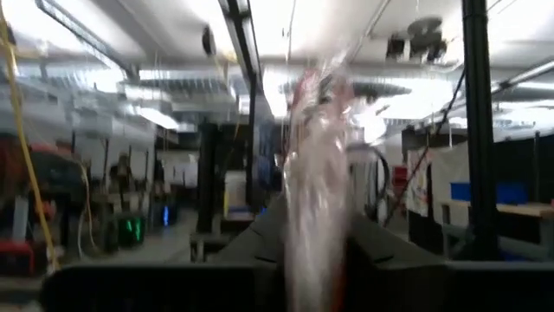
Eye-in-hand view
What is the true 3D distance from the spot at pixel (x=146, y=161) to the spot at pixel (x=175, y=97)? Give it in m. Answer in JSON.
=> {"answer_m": 1.426}
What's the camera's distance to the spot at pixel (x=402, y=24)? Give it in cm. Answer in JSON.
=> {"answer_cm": 319.4}
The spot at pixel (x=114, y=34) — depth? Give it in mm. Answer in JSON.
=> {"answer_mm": 3591}
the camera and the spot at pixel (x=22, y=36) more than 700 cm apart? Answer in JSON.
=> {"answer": false}
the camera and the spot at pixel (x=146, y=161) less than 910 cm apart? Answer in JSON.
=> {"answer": true}
